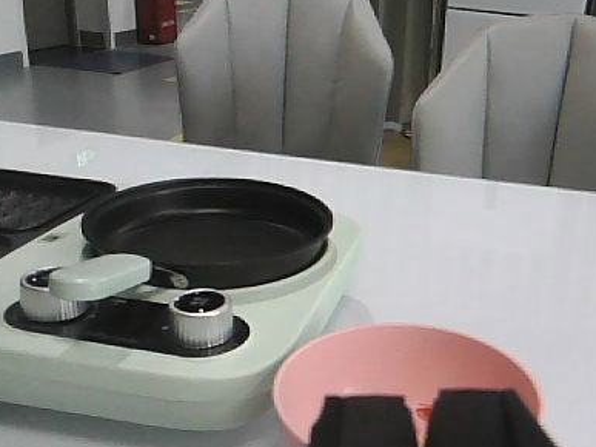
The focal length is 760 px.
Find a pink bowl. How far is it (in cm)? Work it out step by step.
Location: (410, 361)
Endpoints: (272, 390), (530, 374)
Span in pixels = sqrt((530 - 272)^2 + (390 - 374)^2) = 258 px
Real span ≈ 13.1 cm
Depth = focal length * real span / span in pixels = 760 * 13.1 / 258 = 38.6 cm
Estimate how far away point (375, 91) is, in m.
1.690
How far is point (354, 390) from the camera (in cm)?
41.2
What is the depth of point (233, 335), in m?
0.402
